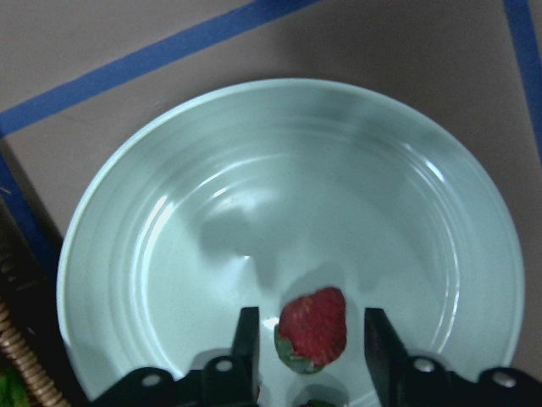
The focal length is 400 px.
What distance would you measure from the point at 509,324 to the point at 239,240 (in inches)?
4.98

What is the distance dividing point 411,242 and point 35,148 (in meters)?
0.177

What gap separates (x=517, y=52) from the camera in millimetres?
171

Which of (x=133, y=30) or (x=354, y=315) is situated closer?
(x=133, y=30)

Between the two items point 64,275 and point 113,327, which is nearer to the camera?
point 64,275

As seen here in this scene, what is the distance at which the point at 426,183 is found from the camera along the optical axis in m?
0.174

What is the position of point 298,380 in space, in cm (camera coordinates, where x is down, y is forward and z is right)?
(9.1, 20.4, 1.0)

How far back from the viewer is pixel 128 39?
16.6 centimetres

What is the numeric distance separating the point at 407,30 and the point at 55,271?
197 mm

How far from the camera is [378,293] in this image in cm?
19.3

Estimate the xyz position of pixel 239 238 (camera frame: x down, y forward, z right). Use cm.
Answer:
(1.7, 18.6, -1.8)

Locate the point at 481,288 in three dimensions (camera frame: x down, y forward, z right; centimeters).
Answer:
(4.0, 18.3, 9.4)

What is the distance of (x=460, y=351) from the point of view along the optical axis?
7.52 inches

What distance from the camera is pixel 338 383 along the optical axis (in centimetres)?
20.5

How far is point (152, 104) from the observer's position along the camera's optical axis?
174 mm

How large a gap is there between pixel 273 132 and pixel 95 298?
10.9 cm

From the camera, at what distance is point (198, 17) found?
16.5cm

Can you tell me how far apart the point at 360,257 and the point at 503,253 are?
6.1 centimetres

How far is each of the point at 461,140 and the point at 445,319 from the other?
0.086 metres

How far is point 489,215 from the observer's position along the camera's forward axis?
0.543ft

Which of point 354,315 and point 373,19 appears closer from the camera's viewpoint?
point 373,19
